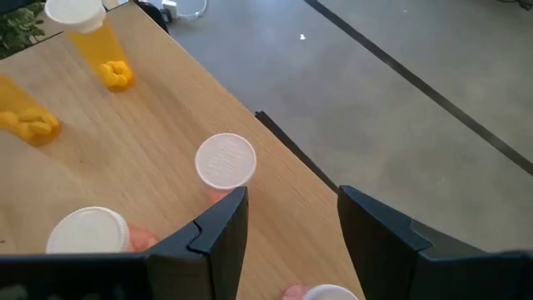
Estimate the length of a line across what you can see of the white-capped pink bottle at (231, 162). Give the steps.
True size ≈ 2.6 cm
Opposite edges: (195, 162), (256, 162)
Size in pixels = 256 − 195 = 61 px
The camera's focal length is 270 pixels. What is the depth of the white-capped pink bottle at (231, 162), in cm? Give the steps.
Depth = focal length × true size / size in pixels = 270 × 2.6 / 61 = 11.5 cm
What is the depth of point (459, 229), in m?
1.228
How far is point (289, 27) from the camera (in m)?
1.619
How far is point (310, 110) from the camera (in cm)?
139.8
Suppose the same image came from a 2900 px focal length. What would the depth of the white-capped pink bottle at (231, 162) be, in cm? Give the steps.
Depth = focal length × true size / size in pixels = 2900 × 2.6 / 61 = 123.6 cm
